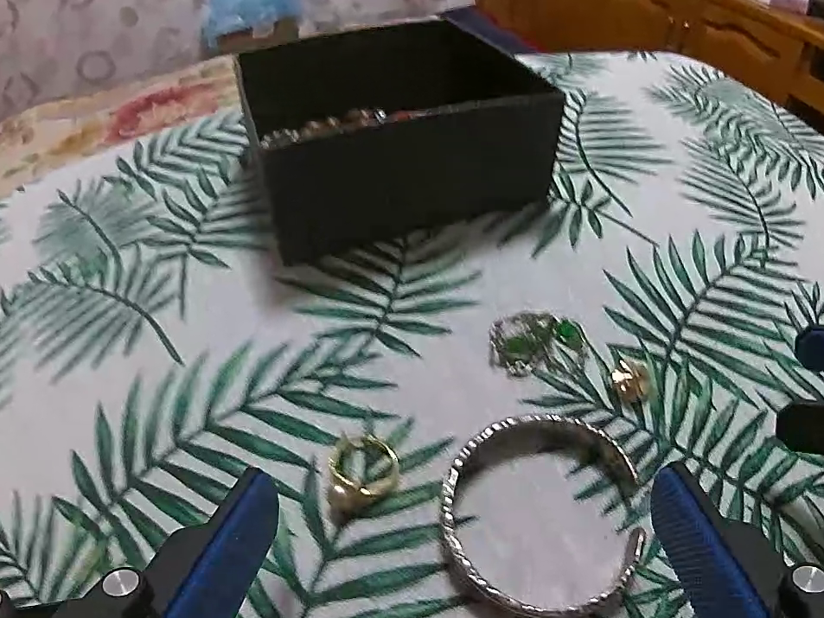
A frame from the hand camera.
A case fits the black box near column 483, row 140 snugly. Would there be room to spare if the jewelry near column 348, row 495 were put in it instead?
yes
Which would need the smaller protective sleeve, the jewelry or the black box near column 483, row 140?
the jewelry
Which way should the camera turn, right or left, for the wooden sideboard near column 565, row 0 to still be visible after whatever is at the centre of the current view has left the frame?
right
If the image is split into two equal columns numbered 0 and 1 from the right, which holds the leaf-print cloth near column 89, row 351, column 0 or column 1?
column 1
